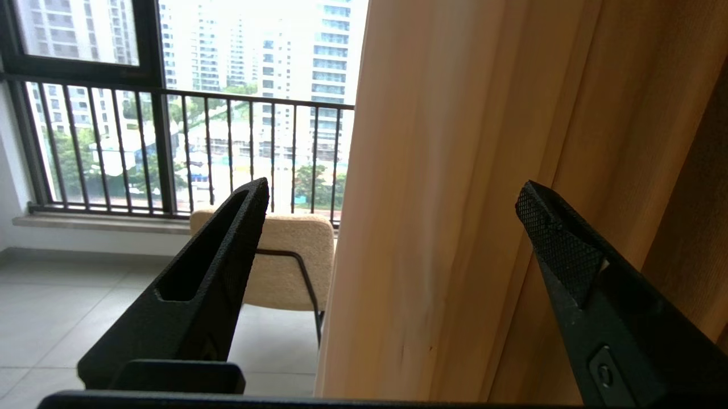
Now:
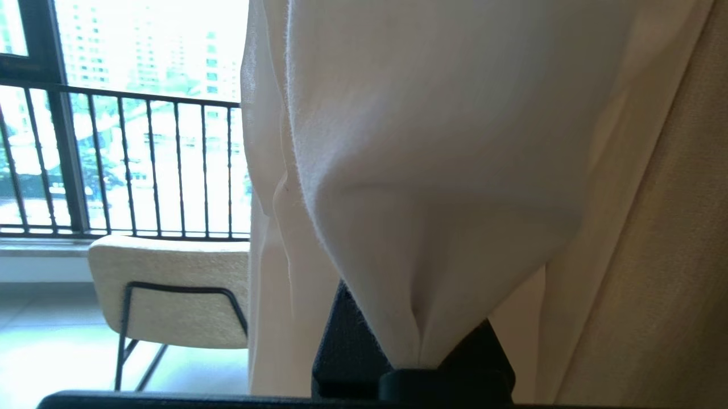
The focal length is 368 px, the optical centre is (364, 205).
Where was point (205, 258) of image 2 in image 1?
[280, 225]
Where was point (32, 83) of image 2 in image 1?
[141, 88]
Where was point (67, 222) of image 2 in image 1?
[160, 205]
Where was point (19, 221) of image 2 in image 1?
[125, 203]
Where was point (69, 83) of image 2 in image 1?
[168, 86]
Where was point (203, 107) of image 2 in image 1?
[276, 107]
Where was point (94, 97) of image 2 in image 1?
[186, 98]
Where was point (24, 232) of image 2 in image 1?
[128, 212]
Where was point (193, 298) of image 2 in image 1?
[269, 260]
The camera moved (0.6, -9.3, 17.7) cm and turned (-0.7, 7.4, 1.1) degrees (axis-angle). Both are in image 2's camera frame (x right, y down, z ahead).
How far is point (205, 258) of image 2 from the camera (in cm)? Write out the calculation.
Same point in image 1: (280, 225)
Lens distortion: small
Corrected for the turn = (280, 225) rotated by (0.7, -7.4, -1.1) degrees = (229, 223)
Shift in y = 223 - 258 = -35 px
Pixels from centre = 223 - 205 = 18 px
Depth = (focal length * move down - pixels from centre * move ahead) / shift = (368 * (-9.3) - 18 * 17.7) / (-35) = (-3422.4 - 318.6) / (-35) = -3741 / (-35) = 106.9 cm
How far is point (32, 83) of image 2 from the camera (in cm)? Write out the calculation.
Same point in image 1: (141, 88)
Lens distortion: small
Corrected for the turn = (141, 88) rotated by (0.7, -7.4, -1.1) degrees = (66, 77)
Shift in x = 66 - 32 = 34 px
Pixels from centre = 66 - 364 = -298 px
Depth = (focal length * move right - pixels from centre * move ahead) / shift = (368 * 0.6 - (-298) * 17.7) / 34 = (220.8 - (-5274.6)) / 34 = 5495.4 / 34 = 161.6 cm
